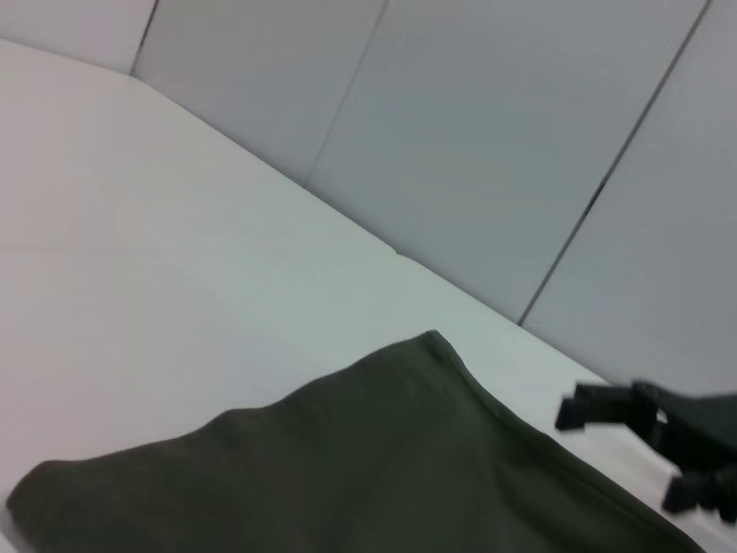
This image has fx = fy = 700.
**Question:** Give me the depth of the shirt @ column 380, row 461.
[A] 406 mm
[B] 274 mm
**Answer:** [A] 406 mm

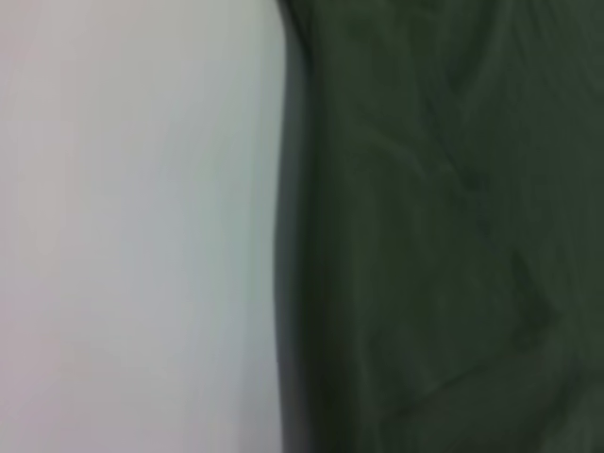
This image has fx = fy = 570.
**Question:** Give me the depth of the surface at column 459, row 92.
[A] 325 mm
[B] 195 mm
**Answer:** [A] 325 mm

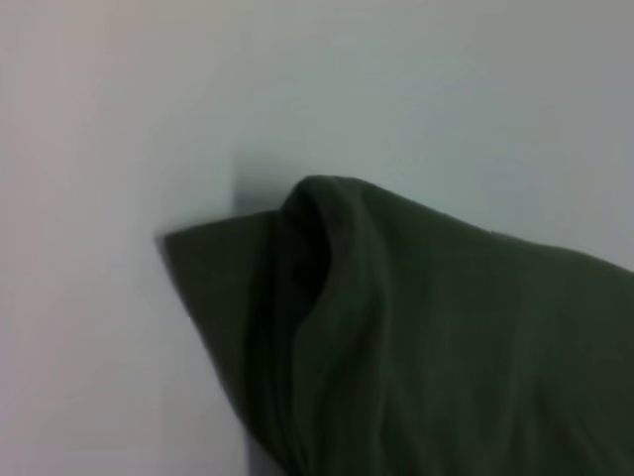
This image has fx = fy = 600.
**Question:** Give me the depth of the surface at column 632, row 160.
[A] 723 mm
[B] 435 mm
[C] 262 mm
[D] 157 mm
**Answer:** [B] 435 mm

